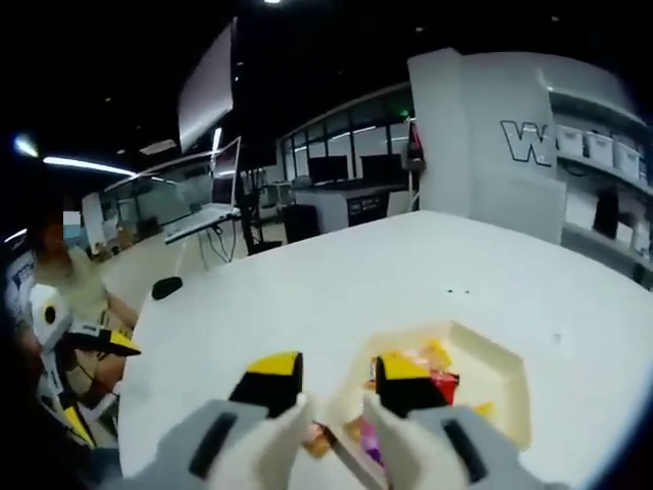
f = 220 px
> The spot at pixel (392, 233) vs the spot at pixel (170, 375): how much deeper into the scene is the first?
About 0.494 m further away.
> Give the 3D distance separating the spot at pixel (262, 283) and the spot at pixel (170, 375).
That's roughly 0.280 m.
> More than 0.1 m between the camera and the spot at pixel (490, 396)? Reply YES or NO.
YES
> distance from camera to the spot at pixel (262, 283)?
The depth is 0.447 m.
> The spot at pixel (415, 297) and the spot at pixel (387, 109): which one is nearer to the camera?
The spot at pixel (415, 297) is nearer.
> What distance separates the spot at pixel (490, 396) from the spot at pixel (475, 120)?
2.536 m
> Work out how far the spot at pixel (392, 233) is from the spot at pixel (415, 297).
About 0.375 m.
> Depth to the spot at pixel (475, 120), please.
Somewhere near 1.584 m.
